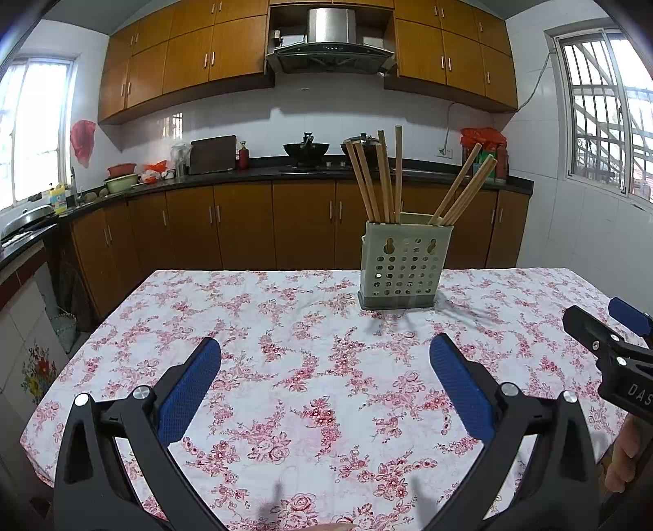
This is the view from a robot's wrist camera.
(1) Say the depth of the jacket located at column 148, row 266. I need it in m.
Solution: The camera can't see the jacket from here.
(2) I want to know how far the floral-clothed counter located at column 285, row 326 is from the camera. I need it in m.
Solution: The z-distance from the camera to the floral-clothed counter located at column 285, row 326 is 0.4 metres.
